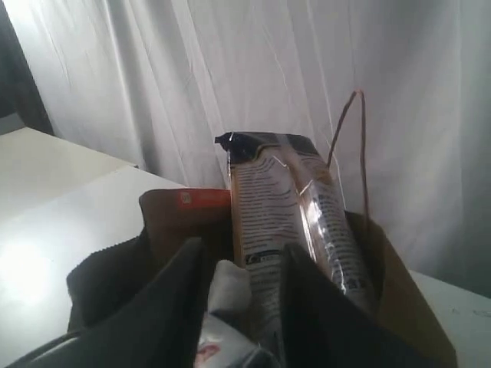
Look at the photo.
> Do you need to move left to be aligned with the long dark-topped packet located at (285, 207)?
no
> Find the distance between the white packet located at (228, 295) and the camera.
Close to 18.9 centimeters.
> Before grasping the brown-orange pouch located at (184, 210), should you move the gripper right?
no
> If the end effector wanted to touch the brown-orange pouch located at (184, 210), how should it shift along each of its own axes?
Shift 3.9 centimeters left, 4.4 centimeters down and 12.9 centimeters forward.
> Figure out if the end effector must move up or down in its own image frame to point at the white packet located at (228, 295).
Direction: down.
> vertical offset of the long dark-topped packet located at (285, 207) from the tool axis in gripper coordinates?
You'd move 4.5 centimeters down.
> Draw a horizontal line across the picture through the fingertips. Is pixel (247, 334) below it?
Yes.
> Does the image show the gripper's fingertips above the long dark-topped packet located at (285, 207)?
No.
